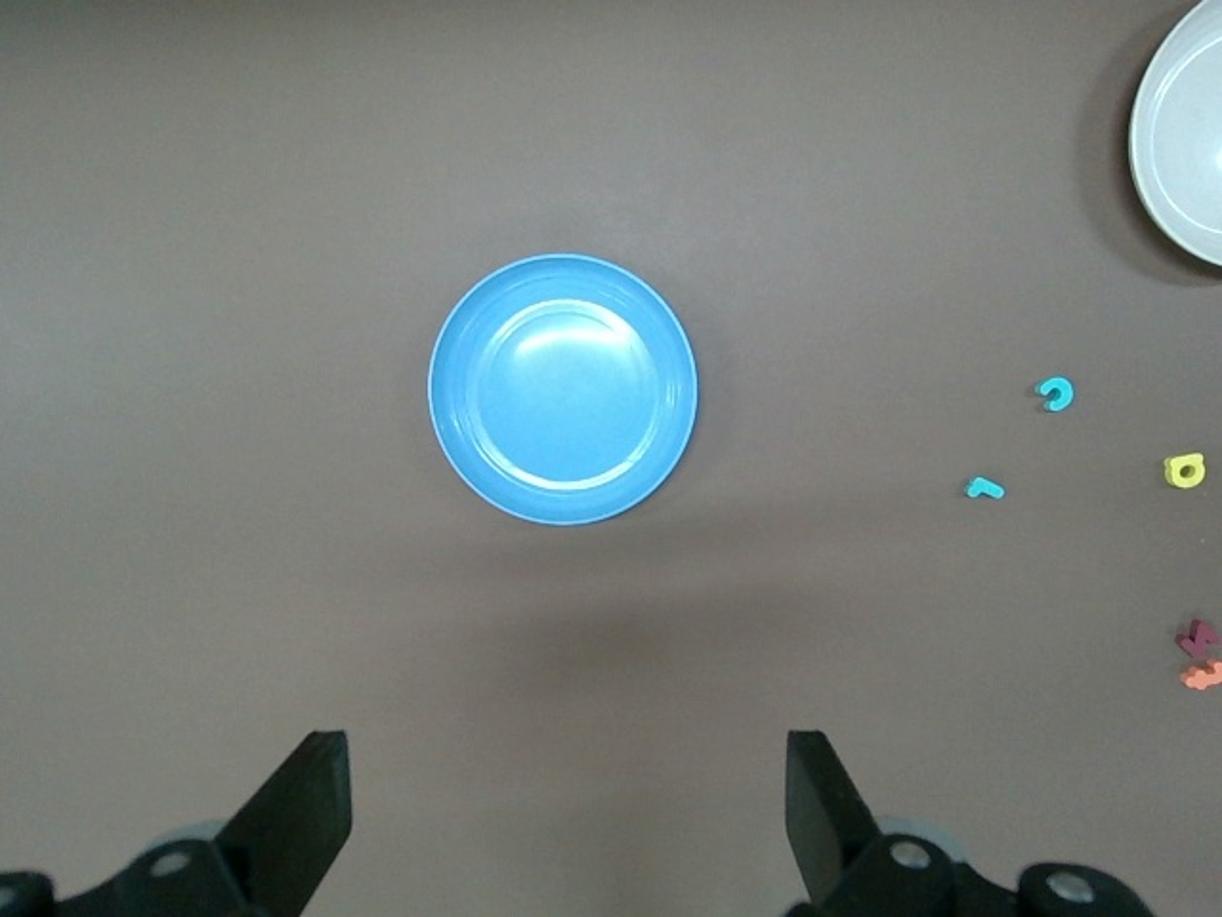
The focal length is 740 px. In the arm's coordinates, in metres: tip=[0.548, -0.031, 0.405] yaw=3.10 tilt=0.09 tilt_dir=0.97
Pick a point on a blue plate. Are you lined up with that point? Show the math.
Blue plate: pixel (562, 373)
Where the gripper would land: (629, 461)
Gap right in the image ≈ -0.050 m
Gap up in the image ≈ 0.067 m
Image right, in the arm's axes = (cos(yaw), sin(yaw)) = (cos(3.10), sin(3.10)) = (-0.999, 0.042)
Image up, in the arm's axes = (-sin(yaw), cos(yaw)) = (-0.042, -0.999)
Move = gap right × image right + gap up × image up = -0.050 × (-0.999, 0.042) + 0.067 × (-0.042, -0.999) = (0.047, -0.069) m
Target = tip + move = (0.548, -0.031) + (0.047, -0.069) = (0.595, -0.100) m
Length of the move = √(0.047² + (-0.069)²) = 0.083 m
Lined up (within 0.02 m)? 0.083 ≥ 0.02, so no
